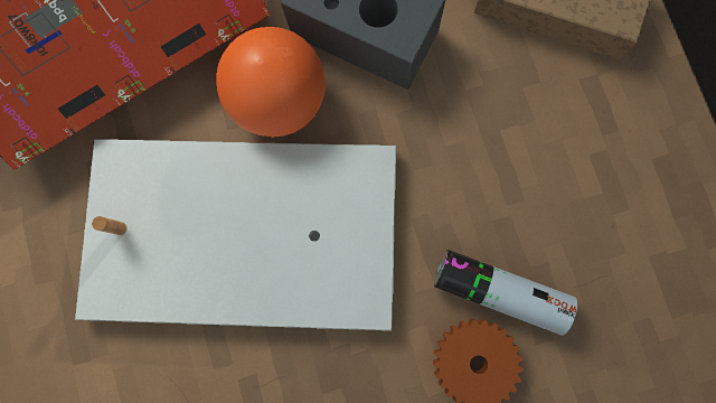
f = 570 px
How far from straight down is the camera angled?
9 degrees
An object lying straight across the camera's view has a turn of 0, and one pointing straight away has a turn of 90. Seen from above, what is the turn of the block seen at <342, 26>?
27 degrees
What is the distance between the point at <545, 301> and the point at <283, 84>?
17 centimetres
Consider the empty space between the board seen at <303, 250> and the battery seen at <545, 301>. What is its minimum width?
2 centimetres
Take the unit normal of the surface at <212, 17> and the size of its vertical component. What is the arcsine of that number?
48 degrees
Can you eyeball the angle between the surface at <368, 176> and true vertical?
90 degrees
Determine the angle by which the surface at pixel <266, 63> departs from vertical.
83 degrees
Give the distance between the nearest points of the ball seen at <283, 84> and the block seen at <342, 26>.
1 centimetre
